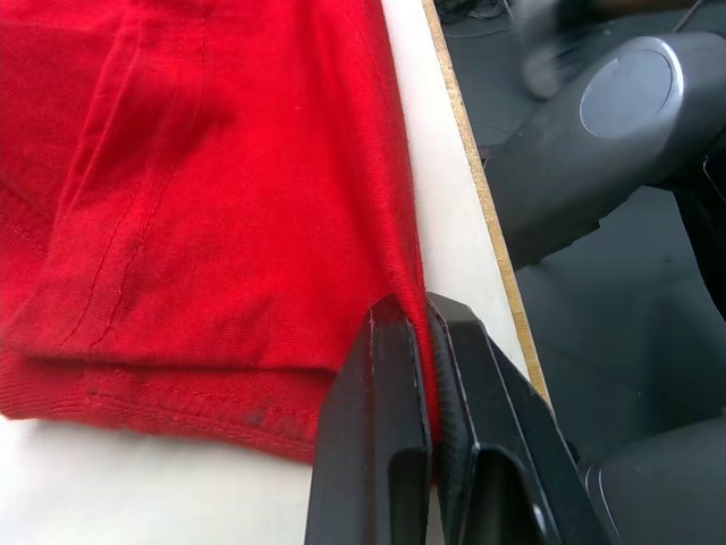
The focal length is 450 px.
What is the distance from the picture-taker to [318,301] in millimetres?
99

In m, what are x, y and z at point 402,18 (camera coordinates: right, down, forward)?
(0.015, -0.095, 0.167)

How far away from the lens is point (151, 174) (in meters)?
0.117

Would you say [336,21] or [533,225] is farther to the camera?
[533,225]

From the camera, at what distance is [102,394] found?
91 millimetres

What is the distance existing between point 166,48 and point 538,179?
27.5 centimetres

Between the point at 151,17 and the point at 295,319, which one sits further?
the point at 151,17

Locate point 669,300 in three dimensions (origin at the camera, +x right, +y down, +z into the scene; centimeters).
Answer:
(57.4, 5.4, 82.4)

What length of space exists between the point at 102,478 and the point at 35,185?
0.076 meters

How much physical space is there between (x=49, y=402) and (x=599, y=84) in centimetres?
34.4

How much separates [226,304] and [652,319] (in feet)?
3.022

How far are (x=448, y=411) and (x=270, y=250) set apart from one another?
61mm

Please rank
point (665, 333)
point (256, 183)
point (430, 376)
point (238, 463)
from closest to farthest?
point (430, 376)
point (238, 463)
point (256, 183)
point (665, 333)

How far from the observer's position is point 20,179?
0.115 metres

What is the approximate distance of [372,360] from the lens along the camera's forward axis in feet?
0.224

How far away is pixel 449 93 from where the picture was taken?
5.79 inches

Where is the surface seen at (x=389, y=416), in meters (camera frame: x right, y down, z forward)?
(0.004, 0.020, 0.061)

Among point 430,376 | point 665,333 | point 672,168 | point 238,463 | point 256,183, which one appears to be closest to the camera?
point 430,376

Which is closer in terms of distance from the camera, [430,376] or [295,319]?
[430,376]

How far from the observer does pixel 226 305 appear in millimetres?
99

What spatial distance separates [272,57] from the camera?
5.67 inches

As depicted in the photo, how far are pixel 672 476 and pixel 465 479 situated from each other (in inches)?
11.74

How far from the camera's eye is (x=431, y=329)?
0.077 m
